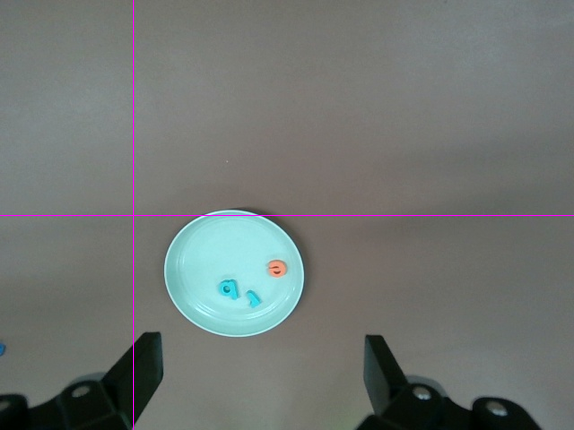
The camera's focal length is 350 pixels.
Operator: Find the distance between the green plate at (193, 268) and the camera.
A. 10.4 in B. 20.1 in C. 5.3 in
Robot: B. 20.1 in
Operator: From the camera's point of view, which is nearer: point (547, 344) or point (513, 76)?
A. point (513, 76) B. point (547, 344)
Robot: A. point (513, 76)
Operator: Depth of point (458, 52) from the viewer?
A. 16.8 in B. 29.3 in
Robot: A. 16.8 in
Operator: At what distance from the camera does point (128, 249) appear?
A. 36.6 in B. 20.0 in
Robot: B. 20.0 in
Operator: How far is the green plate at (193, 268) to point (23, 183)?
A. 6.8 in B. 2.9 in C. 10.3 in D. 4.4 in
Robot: C. 10.3 in
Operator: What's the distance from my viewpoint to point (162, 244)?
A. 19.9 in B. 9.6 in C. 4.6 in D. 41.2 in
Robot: A. 19.9 in
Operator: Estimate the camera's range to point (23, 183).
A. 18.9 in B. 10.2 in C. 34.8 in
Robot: A. 18.9 in
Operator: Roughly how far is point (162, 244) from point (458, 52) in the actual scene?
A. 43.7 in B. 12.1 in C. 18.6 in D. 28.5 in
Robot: C. 18.6 in
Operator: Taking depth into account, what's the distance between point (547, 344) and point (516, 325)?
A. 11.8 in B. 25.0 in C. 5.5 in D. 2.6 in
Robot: D. 2.6 in
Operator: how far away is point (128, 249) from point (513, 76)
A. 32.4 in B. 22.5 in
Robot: B. 22.5 in
